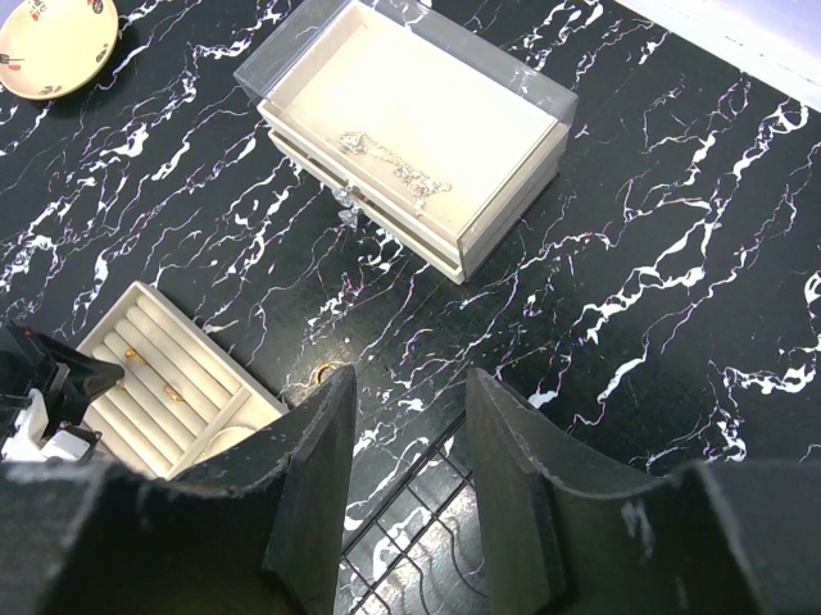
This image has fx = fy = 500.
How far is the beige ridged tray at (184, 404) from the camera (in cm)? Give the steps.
Actual size ≈ 13.3 cm
Opposite edges: (113, 454), (214, 343)
Apparent size = √((214 − 113)² + (454 − 343)²) = 150 px
Depth = focal length × actual size ÷ apparent size = 500 × 13.3 ÷ 150 = 44.3 cm
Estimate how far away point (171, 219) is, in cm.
49.8
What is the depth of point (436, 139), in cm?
42.5
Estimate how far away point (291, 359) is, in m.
0.45
